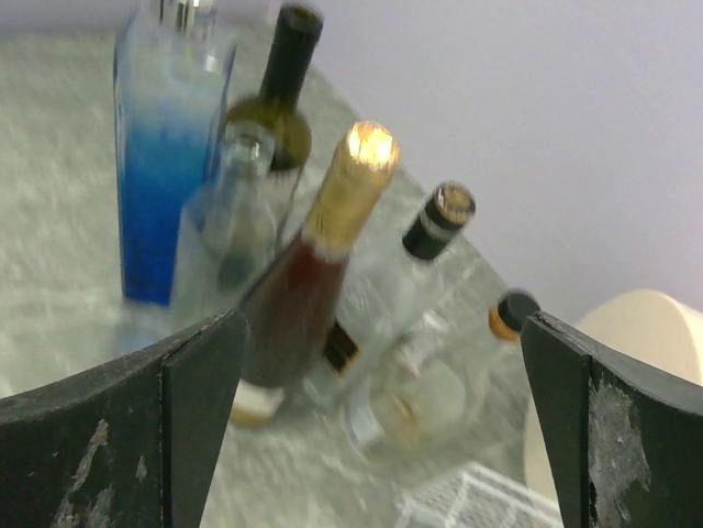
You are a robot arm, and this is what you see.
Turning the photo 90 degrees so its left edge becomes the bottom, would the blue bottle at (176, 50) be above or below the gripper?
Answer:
below
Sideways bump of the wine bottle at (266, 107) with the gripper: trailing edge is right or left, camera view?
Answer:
right
